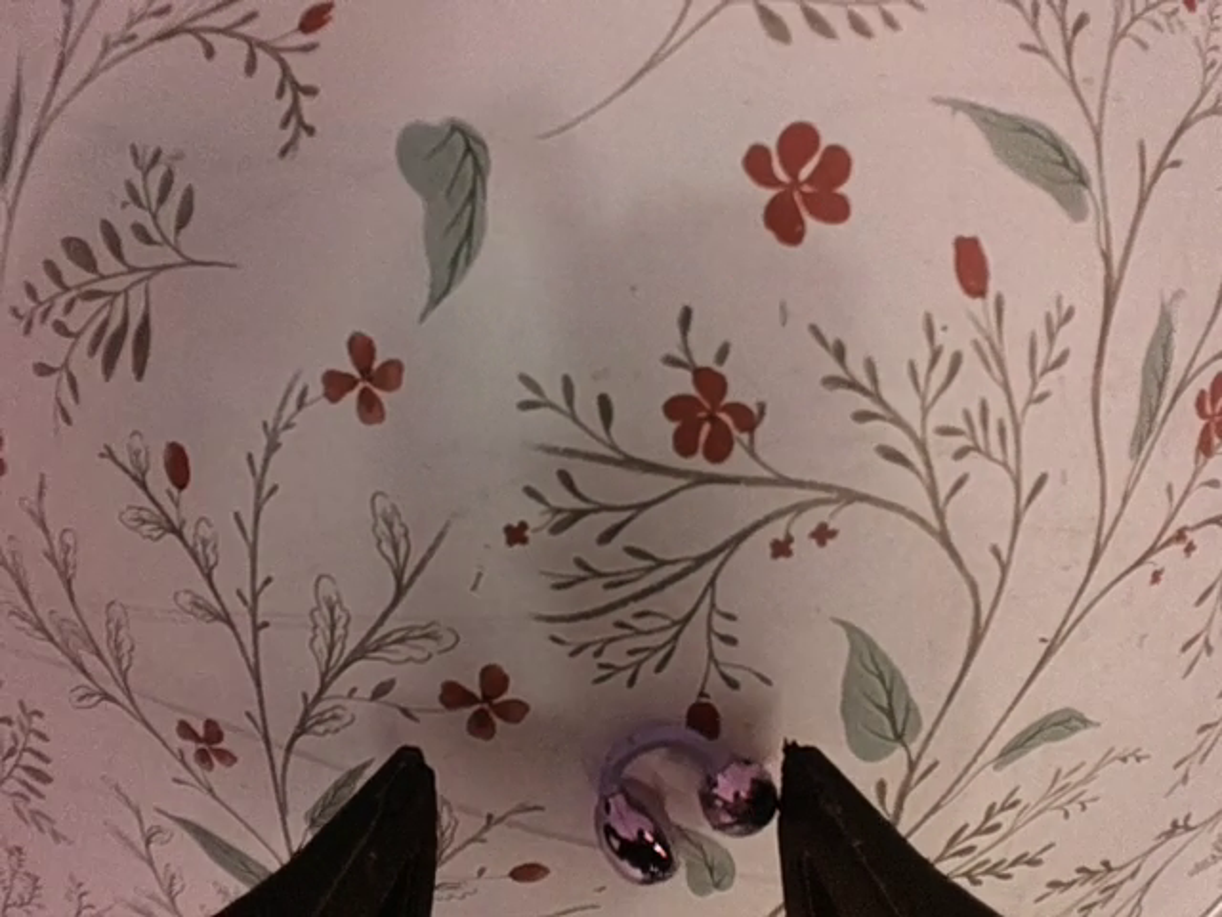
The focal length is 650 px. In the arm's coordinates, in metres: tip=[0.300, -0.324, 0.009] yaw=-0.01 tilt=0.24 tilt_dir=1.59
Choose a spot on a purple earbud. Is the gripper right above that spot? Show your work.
Purple earbud: at (636, 837)
Going straight down, the gripper lands at: (607, 749)
Offset right in the picture ≈ 0.005 m
Offset up in the picture ≈ -0.015 m
Picture right, in the arm's axes = (cos(yaw), sin(yaw)) = (cos(-0.01), sin(-0.01)) = (1.000, -0.010)
Picture up, in the arm's axes = (-sin(yaw), cos(yaw)) = (0.010, 1.000)
Move = offset right × picture right + offset up × picture up = 0.005 × (1.000, -0.010) + (-0.015) × (0.010, 1.000) = (0.005, -0.015) m
New position = tip + move = (0.300, -0.324) + (0.005, -0.015) = (0.305, -0.339) m
Length of the move = √(0.005² + (-0.015)²) = 0.016 m
Lined up (within 0.02 m)? 0.016 < 0.02, so yes
